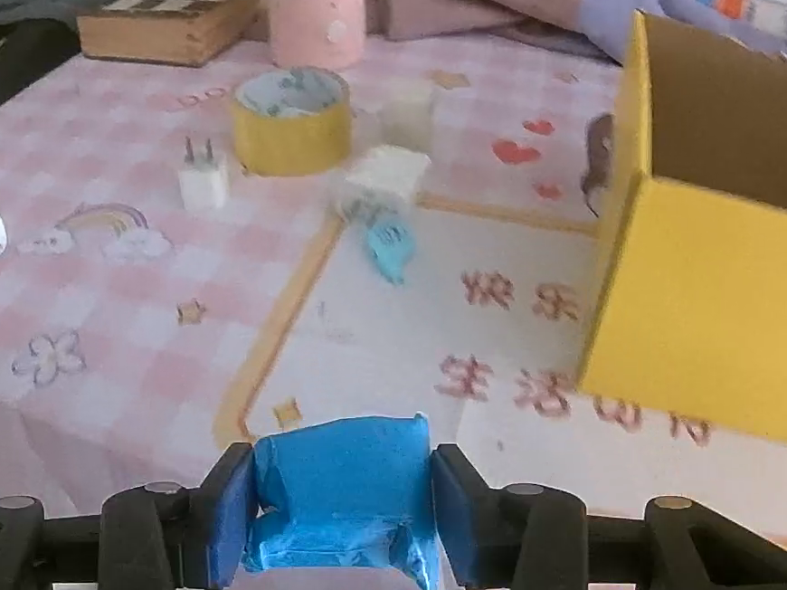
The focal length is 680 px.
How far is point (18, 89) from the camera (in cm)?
61.8
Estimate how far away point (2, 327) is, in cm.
34.6
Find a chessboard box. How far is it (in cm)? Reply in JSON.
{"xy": [174, 10], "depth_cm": 58.5}
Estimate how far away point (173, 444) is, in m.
0.291
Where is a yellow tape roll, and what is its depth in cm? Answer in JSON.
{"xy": [291, 123], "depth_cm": 42.3}
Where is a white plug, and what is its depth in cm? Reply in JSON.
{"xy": [205, 182], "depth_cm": 40.9}
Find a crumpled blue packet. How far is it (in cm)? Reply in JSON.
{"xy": [341, 494], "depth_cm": 13.4}
